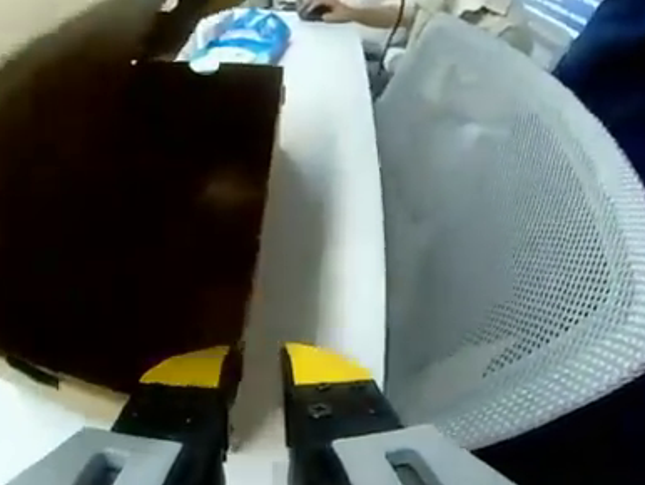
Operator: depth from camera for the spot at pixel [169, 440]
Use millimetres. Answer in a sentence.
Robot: The spot at pixel [169, 440] is at a depth of 62 millimetres.
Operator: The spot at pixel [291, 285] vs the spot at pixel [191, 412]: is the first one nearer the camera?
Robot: no
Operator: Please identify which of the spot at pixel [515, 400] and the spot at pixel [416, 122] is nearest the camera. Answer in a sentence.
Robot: Comparing the spot at pixel [515, 400] and the spot at pixel [416, 122], the smaller distance from the camera belongs to the spot at pixel [515, 400].
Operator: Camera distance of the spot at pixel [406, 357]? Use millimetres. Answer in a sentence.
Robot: The camera sees the spot at pixel [406, 357] at a depth of 222 millimetres.
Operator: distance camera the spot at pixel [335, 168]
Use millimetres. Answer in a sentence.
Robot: The range from the camera to the spot at pixel [335, 168] is 344 millimetres.
